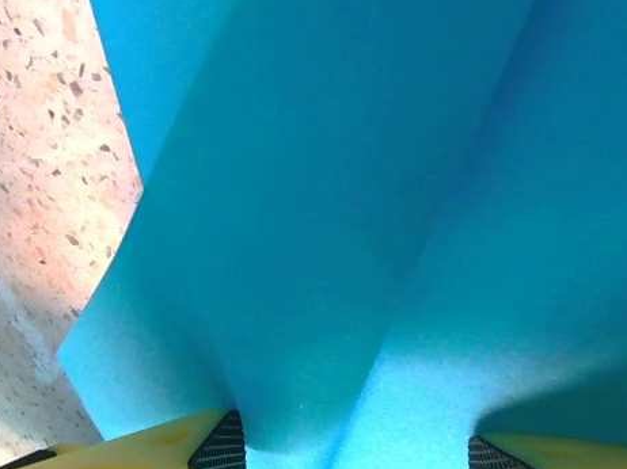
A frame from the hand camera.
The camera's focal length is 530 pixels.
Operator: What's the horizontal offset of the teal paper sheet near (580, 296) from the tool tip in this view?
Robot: 27 mm right
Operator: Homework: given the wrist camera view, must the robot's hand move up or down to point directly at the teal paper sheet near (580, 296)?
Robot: up
